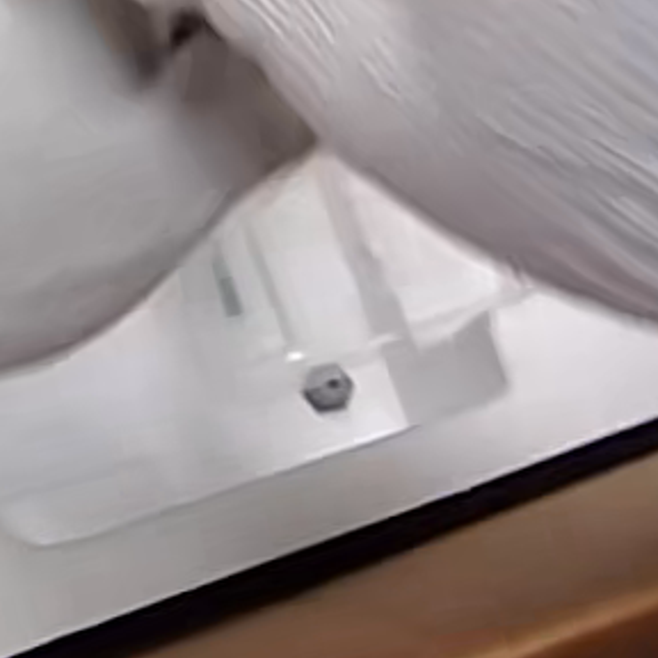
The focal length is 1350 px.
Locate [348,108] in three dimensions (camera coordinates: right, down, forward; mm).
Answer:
(3, -29, 180)

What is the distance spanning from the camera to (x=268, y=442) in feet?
2.210

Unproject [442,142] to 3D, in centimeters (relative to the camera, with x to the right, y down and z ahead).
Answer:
(1.5, -2.4, 18.0)

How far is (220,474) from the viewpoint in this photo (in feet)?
2.221

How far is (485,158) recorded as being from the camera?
0.593 ft

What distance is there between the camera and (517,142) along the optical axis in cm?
18.0

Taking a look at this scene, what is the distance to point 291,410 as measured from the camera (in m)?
0.673

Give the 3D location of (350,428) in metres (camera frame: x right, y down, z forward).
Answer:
(0.011, 0.049, 0.669)

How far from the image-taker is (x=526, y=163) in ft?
0.593

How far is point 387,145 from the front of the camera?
0.594 ft

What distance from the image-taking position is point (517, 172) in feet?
0.595

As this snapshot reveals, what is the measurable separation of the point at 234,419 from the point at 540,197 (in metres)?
0.503

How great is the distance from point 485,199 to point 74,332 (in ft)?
0.259

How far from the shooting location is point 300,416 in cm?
67.2
